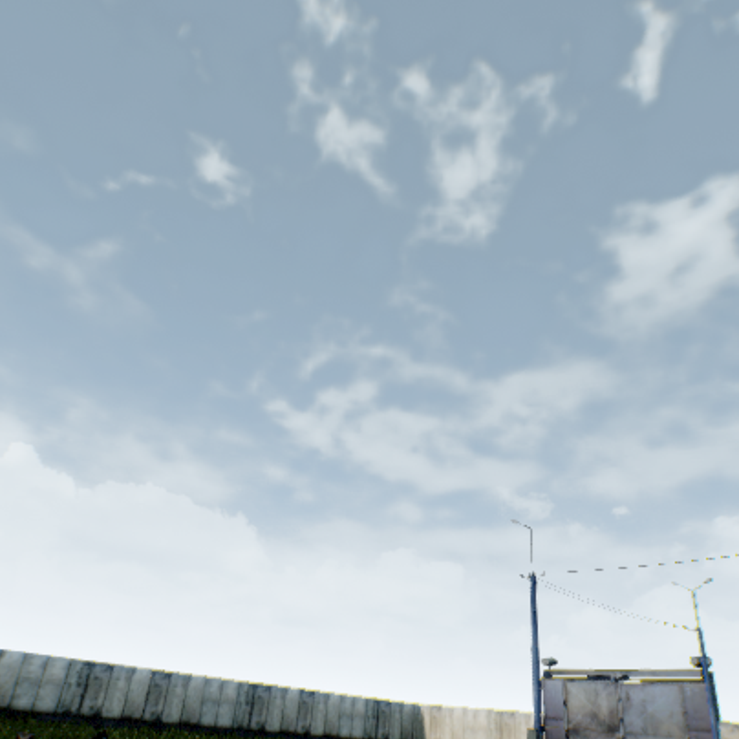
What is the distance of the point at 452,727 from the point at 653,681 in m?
16.7

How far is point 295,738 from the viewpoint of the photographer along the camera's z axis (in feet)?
127

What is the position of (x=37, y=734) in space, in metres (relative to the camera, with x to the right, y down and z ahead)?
(-13.37, 14.96, 22.19)

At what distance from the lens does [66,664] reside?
32.3 metres

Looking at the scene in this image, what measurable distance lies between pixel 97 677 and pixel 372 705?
20.8 m

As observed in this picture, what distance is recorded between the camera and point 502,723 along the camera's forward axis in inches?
1561

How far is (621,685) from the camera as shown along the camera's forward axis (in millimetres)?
34792

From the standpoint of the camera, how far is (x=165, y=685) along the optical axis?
35.0m

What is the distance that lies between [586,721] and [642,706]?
159 inches

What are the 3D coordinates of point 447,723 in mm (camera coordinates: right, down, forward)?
(6032, 28060, 43234)

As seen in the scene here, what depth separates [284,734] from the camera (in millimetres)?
38216

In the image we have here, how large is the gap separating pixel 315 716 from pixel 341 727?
2417mm

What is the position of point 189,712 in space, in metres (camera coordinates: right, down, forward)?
(-11.45, 22.21, 35.21)

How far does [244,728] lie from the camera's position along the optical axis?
36.8 metres

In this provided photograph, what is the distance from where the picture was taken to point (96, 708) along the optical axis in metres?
32.3

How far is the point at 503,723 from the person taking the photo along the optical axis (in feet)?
130
